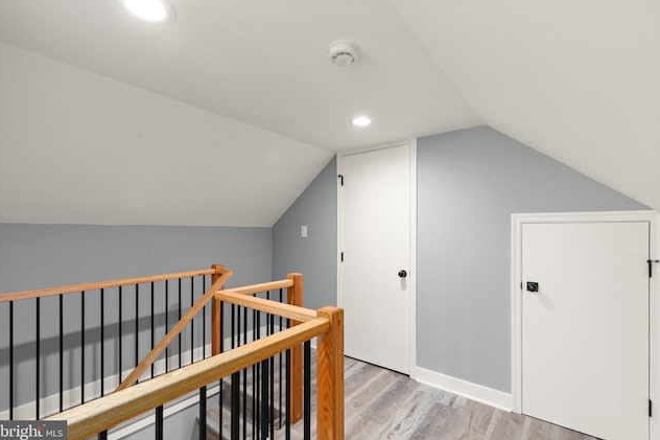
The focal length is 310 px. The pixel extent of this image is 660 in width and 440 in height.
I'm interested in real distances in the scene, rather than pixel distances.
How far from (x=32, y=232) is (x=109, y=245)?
476mm

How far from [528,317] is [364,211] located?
1.59 m

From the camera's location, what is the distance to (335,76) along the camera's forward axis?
1.69 m

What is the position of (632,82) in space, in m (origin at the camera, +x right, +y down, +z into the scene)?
(0.55, -0.25, 0.55)

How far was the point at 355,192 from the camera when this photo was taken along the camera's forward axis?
3131 mm

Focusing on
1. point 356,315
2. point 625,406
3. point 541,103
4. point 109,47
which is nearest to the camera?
point 541,103

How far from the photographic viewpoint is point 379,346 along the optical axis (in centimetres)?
296

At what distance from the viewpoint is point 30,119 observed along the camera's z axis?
5.51ft

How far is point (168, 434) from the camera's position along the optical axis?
2364 mm

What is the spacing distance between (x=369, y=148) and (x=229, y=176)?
1.38 metres

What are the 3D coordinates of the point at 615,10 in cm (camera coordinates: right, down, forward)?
(40, -29, 42)

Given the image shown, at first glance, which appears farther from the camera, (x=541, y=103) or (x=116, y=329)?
(x=116, y=329)

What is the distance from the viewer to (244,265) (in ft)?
11.7

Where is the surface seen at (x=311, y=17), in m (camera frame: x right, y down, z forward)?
(-0.07, -0.80, 1.21)

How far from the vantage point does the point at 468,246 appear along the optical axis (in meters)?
2.49

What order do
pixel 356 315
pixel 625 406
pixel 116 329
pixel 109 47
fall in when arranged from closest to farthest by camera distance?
pixel 109 47 < pixel 625 406 < pixel 116 329 < pixel 356 315

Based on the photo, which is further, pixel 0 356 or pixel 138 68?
pixel 0 356

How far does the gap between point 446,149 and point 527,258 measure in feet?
3.47

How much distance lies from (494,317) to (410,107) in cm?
171

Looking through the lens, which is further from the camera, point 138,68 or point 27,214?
point 27,214

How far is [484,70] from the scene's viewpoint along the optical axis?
1172 millimetres

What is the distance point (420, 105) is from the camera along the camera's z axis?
206cm

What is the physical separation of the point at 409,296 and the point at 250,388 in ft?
5.09
